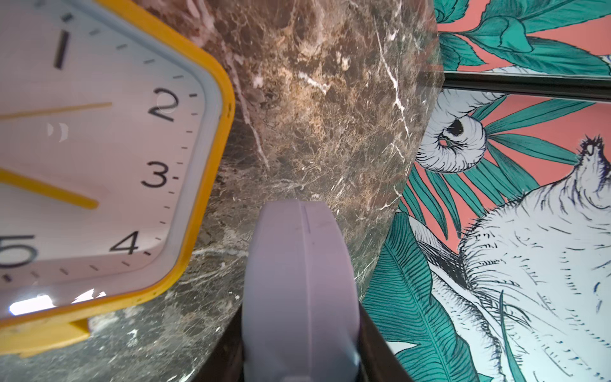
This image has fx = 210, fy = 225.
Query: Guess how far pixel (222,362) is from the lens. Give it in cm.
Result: Around 6.2 centimetres
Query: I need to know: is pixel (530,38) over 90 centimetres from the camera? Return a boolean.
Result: False
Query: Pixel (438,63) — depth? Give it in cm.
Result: Around 46.1 centimetres
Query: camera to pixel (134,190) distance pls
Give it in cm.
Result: Around 8.6 centimetres
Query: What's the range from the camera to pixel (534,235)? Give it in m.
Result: Around 0.496 metres
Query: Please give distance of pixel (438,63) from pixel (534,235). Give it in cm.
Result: Around 43.5 centimetres
